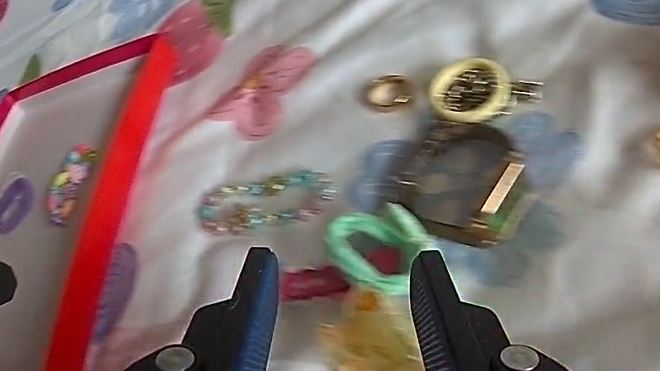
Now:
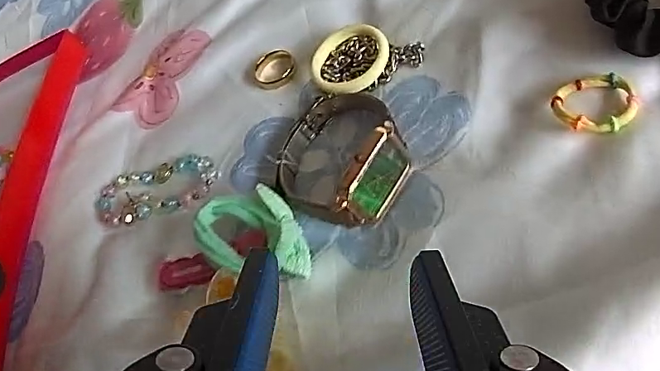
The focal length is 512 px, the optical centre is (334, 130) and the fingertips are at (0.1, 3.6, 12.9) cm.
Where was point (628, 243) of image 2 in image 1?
out of view
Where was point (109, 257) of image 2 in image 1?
[216, 265]
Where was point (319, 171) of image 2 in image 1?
[443, 193]
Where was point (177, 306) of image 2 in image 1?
[297, 317]
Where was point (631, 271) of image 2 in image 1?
out of view
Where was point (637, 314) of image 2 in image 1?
out of view
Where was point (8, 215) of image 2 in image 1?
[92, 215]
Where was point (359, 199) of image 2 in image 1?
[489, 222]
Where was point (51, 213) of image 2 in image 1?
[144, 216]
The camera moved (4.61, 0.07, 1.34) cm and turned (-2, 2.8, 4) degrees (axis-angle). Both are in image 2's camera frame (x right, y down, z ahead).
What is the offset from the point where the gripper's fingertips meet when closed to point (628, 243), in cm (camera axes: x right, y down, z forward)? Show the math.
In image 1: out of view, so can't triangulate
Depth: about 13.6 cm
Right of the camera: about 9.1 cm
Down from the camera: about 3.5 cm
From the fingertips = (right, down, depth) - fingertips = (9.1, 3.5, 13.6) - (0.1, 3.6, 12.9) = (9.0, -0.1, 0.7) cm
Would the fingertips close on that exact spot? no
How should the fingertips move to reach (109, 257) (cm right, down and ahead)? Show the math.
In image 1: (216, 265)
Lens distortion: too large to triangulate
Depth: about 23.4 cm
Right of the camera: about -11.3 cm
Down from the camera: about 6.4 cm
From the fingertips = (right, down, depth) - fingertips = (-11.3, 6.4, 23.4) - (0.1, 3.6, 12.9) = (-11.4, 2.8, 10.5) cm
Would the fingertips close on that exact spot? no
